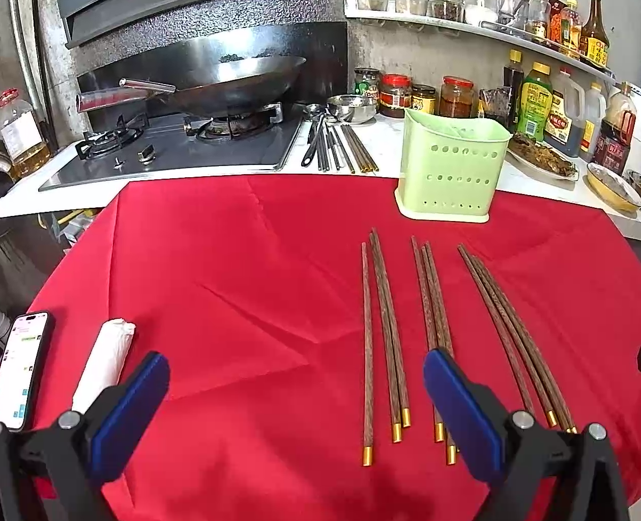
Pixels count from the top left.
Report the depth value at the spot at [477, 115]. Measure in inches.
around 30.2 in
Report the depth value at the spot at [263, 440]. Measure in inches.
around 8.5 in
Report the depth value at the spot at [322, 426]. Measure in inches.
around 8.9 in
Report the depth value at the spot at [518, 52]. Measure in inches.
around 23.2 in
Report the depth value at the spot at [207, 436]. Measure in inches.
around 8.5 in
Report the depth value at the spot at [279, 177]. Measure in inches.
around 19.9 in
